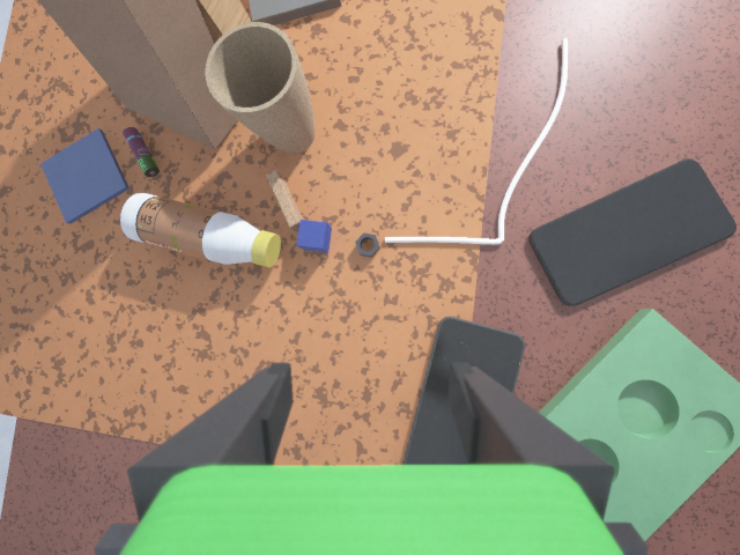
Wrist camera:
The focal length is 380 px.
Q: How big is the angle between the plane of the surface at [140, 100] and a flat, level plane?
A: 76°
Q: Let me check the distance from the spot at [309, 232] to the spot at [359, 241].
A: 44 mm
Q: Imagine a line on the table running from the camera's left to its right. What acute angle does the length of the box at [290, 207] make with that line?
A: 65°
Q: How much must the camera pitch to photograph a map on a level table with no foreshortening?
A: 9°
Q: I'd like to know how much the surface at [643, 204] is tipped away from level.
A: 0°
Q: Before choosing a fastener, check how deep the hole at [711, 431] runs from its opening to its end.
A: 4 mm
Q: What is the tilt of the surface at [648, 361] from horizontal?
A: 0°
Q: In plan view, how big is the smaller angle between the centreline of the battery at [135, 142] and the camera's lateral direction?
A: 58°
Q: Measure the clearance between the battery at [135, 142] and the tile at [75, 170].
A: 22 mm
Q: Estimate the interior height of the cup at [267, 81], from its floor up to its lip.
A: 95 mm
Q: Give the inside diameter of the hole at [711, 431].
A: 31 mm
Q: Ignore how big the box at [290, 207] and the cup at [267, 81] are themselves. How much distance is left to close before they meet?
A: 20 mm
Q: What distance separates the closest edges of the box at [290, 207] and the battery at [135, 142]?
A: 117 mm
